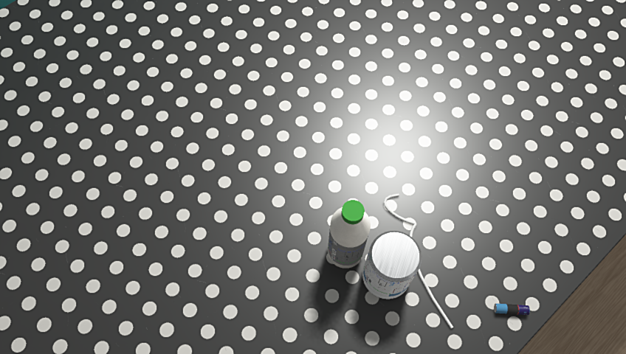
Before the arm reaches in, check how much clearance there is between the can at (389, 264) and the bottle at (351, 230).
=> 9 millimetres
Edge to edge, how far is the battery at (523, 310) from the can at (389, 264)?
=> 131 millimetres
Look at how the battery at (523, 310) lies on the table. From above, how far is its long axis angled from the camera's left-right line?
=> 4°
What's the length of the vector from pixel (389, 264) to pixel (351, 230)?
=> 75 millimetres
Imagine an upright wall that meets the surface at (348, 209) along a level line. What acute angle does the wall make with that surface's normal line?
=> 0°
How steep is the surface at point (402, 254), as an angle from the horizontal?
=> 0°
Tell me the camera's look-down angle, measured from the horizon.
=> 65°
